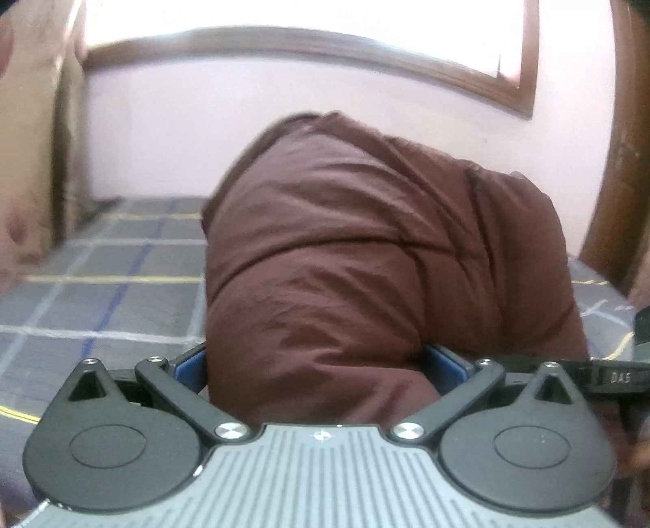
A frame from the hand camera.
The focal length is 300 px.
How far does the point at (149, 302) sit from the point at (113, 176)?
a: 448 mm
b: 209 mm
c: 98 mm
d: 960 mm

a

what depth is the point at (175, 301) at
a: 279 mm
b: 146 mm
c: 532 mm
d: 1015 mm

a

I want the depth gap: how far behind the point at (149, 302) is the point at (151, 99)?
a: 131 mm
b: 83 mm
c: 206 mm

c

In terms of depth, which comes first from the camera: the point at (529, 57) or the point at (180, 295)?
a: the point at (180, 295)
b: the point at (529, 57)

a

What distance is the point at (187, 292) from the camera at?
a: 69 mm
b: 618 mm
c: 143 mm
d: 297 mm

d

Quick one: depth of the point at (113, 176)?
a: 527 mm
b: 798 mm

a

